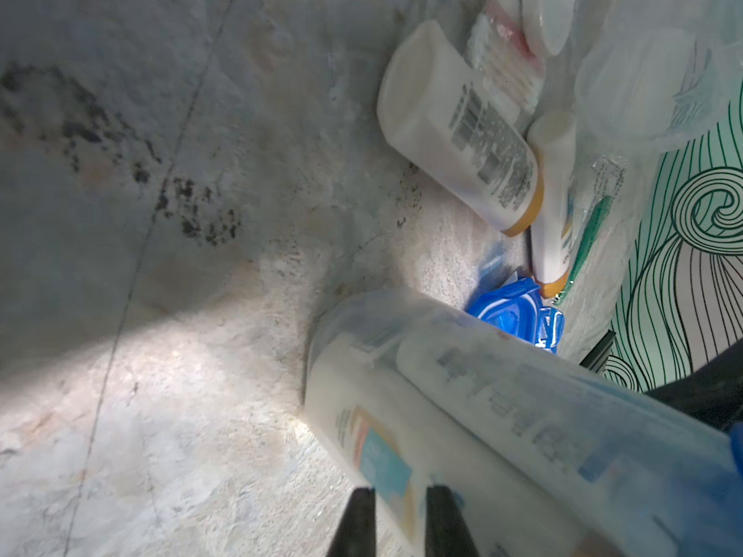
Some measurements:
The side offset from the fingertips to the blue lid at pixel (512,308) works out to 2.9 inches to the right.
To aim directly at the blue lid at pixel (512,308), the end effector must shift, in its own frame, down.
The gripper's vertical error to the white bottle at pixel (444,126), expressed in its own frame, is 2.9 inches up.
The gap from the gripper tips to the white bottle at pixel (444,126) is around 4.3 inches.
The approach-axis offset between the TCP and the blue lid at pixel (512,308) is 6.2 inches.
